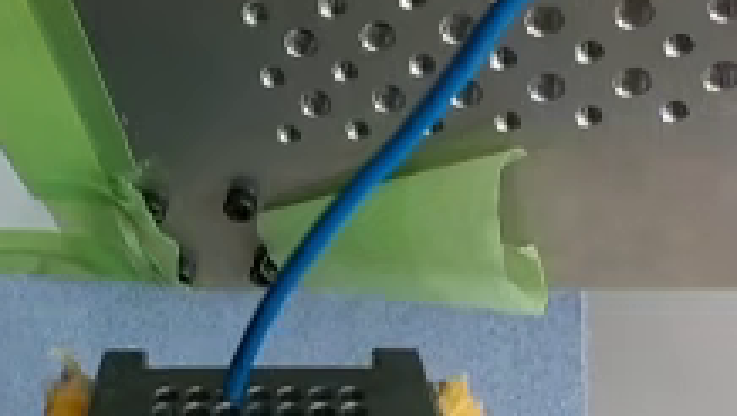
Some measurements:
What's the depth of the spot at x=559, y=289 in this frame? Roughly is fine.
=> Looks like 327 millimeters.
So how far away from us is the spot at x=207, y=170 in this picture? Roughly is fine.
=> Around 309 millimeters.
How distant is the spot at x=630, y=143 from the spot at x=130, y=407? Roughly is fine.
=> Estimated: 198 millimeters.
Which is farther away in this picture, the spot at x=535, y=262 or the spot at x=309, y=8?
=> The spot at x=535, y=262 is further away.
camera to the spot at x=130, y=42 distance pls
Roughly is fine.
=> 278 millimeters from the camera.
The spot at x=535, y=262 is how far from the spot at x=207, y=170? Roughly is fine.
=> It comes to 103 millimeters.
distance from camera to the spot at x=130, y=407? Roughly is fine.
=> Somewhere near 114 millimeters.
